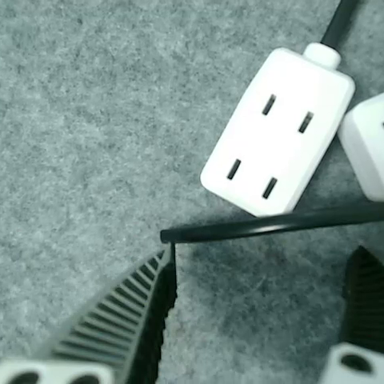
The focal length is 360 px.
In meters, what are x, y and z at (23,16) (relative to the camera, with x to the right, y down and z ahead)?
(-0.066, -0.069, 0.147)

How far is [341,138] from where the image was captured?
112 mm

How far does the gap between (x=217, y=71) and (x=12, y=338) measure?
131 mm

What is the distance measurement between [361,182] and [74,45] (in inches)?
4.57

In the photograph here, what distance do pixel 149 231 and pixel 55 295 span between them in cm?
4.6

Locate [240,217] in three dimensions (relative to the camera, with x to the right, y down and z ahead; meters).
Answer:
(0.017, 0.009, 0.127)

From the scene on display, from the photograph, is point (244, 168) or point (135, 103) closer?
point (244, 168)

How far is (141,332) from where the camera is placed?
8.3 cm

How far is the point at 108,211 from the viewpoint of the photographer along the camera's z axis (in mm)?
138

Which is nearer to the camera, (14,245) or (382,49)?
(382,49)

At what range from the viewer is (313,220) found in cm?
10.1

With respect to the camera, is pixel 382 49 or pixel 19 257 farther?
pixel 19 257

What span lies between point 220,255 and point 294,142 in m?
0.049

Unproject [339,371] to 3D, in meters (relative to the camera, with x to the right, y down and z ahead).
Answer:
(0.028, 0.034, 0.067)

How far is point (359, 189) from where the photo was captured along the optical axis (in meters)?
0.119

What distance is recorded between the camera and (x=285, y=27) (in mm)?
124

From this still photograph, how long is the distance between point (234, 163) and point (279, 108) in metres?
0.021

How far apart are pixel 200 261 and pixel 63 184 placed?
6.1 cm

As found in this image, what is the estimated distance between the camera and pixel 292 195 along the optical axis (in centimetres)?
10.4

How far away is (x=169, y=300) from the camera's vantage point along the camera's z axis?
4.27 inches

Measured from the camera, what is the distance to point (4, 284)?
0.148 m
